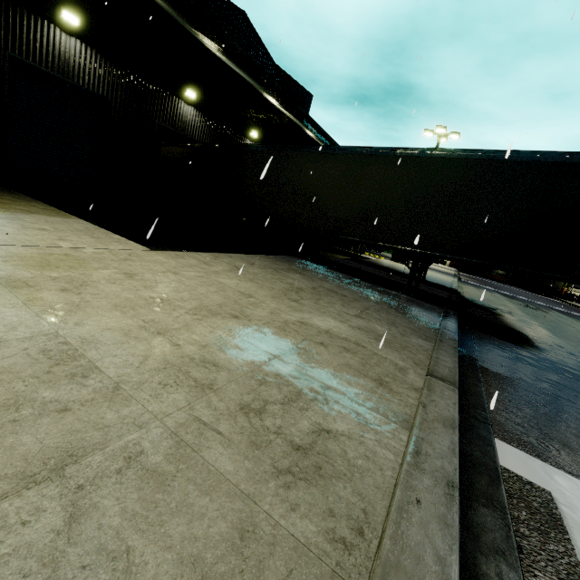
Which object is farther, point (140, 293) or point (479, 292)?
point (479, 292)

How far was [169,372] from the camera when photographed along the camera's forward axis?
6.94 ft

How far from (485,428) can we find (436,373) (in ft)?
2.18

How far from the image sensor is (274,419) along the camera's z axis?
193 cm

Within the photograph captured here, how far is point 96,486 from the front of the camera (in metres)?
1.24

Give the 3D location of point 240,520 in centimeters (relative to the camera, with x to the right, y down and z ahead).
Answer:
(-21, 100, 126)

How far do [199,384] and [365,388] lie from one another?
147 cm

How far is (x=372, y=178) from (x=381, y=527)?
29.0 feet

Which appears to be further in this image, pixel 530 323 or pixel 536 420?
pixel 530 323

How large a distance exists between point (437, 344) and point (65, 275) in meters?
5.05

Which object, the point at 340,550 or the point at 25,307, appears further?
the point at 25,307

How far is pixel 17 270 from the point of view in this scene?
308 cm

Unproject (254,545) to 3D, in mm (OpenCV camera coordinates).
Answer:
(-146, 1039, 1181)

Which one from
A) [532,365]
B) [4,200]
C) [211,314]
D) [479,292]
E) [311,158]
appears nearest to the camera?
[211,314]

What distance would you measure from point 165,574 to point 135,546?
0.50ft

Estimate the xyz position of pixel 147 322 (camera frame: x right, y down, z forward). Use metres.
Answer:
(-1.35, 0.30, 2.75)

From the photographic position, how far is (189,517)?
1.21m

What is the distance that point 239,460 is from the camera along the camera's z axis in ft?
5.08

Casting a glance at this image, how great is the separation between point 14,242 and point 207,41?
1032 centimetres

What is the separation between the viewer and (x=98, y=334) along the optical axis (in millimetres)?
2330

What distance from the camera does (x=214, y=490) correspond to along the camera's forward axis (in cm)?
135

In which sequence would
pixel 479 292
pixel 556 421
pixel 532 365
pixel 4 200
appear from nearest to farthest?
pixel 556 421 → pixel 532 365 → pixel 4 200 → pixel 479 292

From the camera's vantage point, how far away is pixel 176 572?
103 cm
